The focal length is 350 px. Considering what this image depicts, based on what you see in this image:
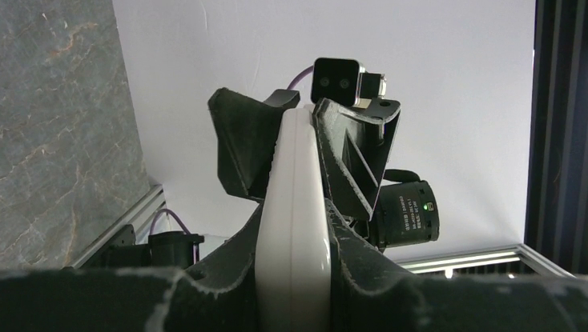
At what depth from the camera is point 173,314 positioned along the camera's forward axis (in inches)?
1.48

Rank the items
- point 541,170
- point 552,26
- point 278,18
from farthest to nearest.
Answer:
point 541,170, point 552,26, point 278,18

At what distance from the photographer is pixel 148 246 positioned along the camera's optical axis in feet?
1.789

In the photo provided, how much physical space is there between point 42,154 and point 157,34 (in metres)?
0.418

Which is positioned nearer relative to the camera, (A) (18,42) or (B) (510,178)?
(A) (18,42)

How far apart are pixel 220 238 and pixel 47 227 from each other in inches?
18.67

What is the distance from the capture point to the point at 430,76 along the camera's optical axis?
0.805 meters

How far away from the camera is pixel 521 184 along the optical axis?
88.6cm

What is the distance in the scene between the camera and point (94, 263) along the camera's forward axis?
51.6 centimetres

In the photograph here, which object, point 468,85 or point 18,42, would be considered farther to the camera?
point 468,85

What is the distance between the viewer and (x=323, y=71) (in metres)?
0.304

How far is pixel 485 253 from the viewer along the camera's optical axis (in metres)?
0.927

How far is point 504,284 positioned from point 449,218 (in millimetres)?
964

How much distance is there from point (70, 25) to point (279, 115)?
1.558 feet

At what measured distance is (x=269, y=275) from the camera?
0.073 meters

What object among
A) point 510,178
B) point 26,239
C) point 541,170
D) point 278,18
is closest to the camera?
point 26,239

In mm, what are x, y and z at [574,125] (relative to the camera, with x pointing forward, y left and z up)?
(1991, -1673, 244)

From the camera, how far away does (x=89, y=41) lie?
1.879 feet

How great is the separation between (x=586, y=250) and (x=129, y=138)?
8.522 ft

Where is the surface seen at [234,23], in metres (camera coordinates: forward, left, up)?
(0.756, 0.131, 0.315)

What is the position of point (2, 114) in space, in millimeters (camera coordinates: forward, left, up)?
(376, 316, 56)

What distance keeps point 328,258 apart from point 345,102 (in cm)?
23.8

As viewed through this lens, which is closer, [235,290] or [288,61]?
[235,290]
